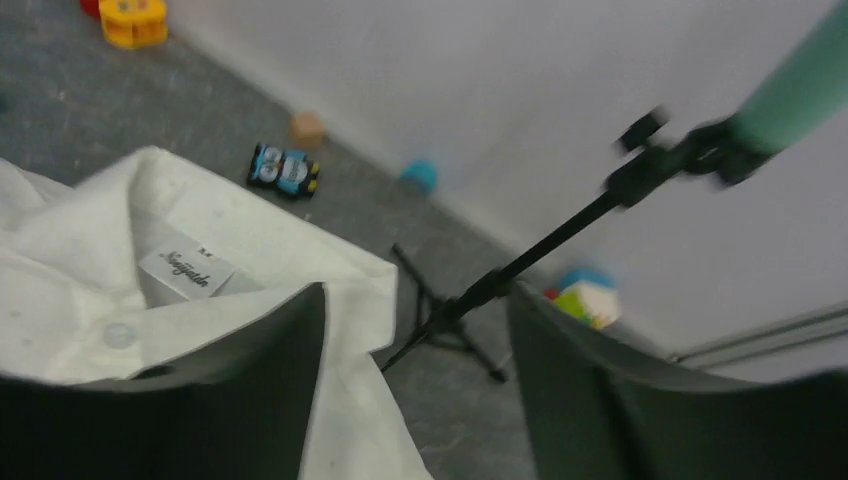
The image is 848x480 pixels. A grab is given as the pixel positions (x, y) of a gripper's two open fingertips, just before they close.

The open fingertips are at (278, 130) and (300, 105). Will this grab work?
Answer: No

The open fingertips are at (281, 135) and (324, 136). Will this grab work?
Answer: Yes

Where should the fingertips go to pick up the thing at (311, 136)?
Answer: [[276, 120], [332, 152]]

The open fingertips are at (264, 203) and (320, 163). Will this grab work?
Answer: Yes

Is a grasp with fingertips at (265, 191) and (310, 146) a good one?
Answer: No

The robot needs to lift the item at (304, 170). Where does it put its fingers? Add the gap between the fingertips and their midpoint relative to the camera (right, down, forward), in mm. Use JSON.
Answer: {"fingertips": [[239, 174], [321, 178]], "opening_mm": 88, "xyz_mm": [-152, -71, 472]}

